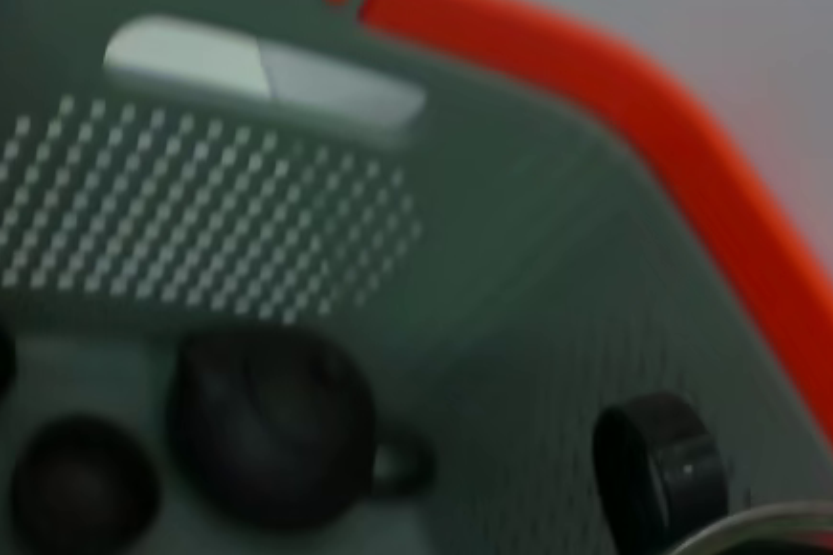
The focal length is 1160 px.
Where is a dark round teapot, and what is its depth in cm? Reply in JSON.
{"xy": [274, 431], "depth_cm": 40.2}
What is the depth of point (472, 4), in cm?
36.0
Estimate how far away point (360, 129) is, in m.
0.39
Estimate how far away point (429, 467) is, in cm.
46.2
